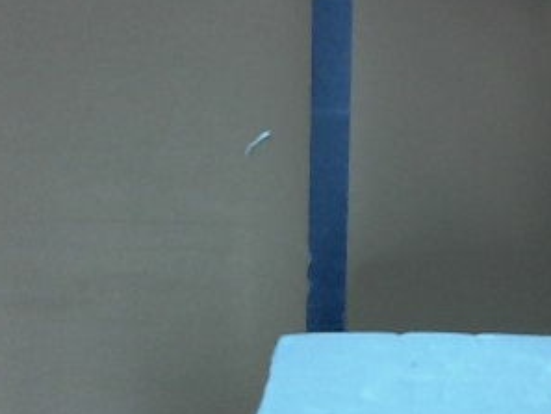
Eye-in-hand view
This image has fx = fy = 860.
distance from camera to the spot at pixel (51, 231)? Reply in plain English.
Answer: Depth: 22.4 cm.
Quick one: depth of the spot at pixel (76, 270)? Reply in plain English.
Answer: Close to 22.5 cm.
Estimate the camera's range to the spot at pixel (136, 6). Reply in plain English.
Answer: Approximately 21.7 cm.
